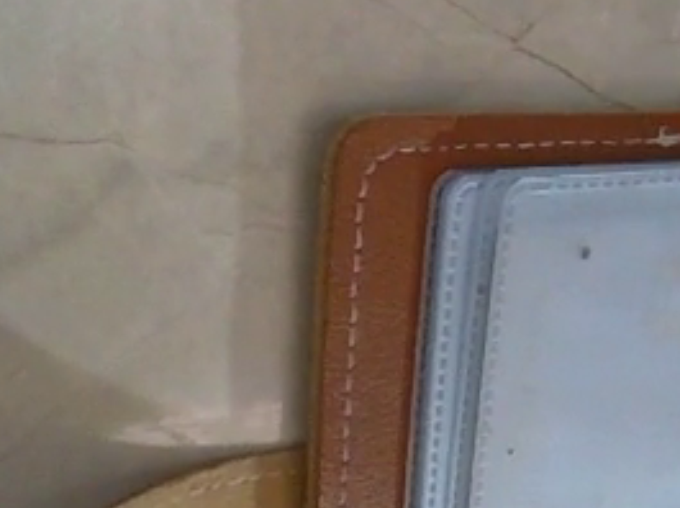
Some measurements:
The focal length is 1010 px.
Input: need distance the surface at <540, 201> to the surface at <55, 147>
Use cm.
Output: 5.5 cm
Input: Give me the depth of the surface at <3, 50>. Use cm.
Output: 9.8 cm
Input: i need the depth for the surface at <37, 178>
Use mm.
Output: 103 mm
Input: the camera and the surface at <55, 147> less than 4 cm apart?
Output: Nope
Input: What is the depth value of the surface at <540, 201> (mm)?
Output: 118 mm
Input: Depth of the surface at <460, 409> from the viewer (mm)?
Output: 124 mm
